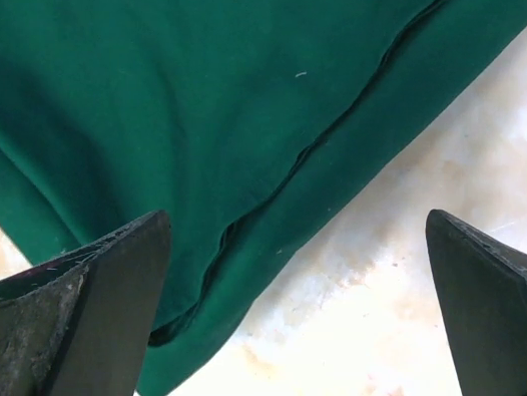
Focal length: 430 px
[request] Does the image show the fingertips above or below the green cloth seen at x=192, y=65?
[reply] Below.
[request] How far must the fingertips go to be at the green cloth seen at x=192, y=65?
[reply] ~11.3 centimeters.
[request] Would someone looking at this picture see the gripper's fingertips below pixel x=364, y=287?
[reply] No.
